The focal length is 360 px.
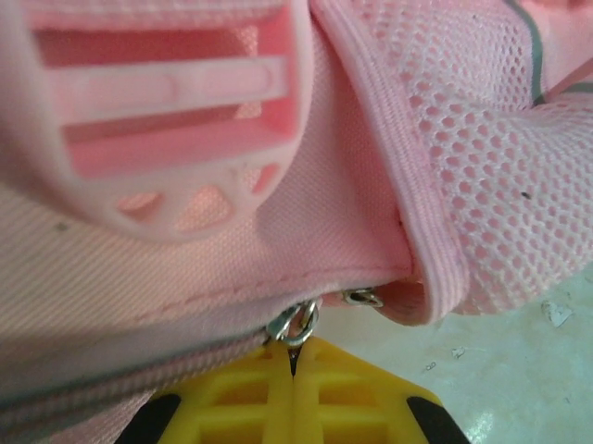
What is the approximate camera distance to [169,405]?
0.061m

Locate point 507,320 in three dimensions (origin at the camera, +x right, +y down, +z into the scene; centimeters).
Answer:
(10.6, 4.9, 17.8)

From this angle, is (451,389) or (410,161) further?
(451,389)

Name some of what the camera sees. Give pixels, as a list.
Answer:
- mesh side pocket [491,185]
- pink plastic buckle [176,120]

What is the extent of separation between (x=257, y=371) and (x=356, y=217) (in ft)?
0.123

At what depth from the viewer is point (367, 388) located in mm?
71

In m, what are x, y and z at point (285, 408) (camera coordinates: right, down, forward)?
(-0.001, 0.031, 0.061)

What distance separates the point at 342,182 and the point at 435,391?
124 mm

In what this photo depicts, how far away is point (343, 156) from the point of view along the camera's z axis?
7.6 cm

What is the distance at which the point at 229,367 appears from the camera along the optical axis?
0.242 ft

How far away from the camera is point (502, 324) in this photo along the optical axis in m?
0.176

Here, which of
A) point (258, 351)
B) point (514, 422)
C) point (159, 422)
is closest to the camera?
point (159, 422)

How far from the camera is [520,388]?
0.162 metres

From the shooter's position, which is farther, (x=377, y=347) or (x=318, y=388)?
(x=377, y=347)

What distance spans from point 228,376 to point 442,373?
12.3 centimetres

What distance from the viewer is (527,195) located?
0.080 meters

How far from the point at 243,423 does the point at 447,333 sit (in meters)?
0.137

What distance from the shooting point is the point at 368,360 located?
156 mm
